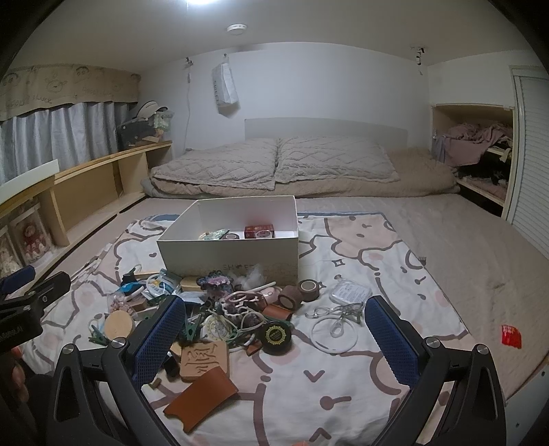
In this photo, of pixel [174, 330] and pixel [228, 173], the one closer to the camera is pixel [174, 330].
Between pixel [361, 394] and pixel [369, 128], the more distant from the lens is pixel [369, 128].
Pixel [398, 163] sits 108.3 cm from the camera.
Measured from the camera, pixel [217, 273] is 38.1 cm away.
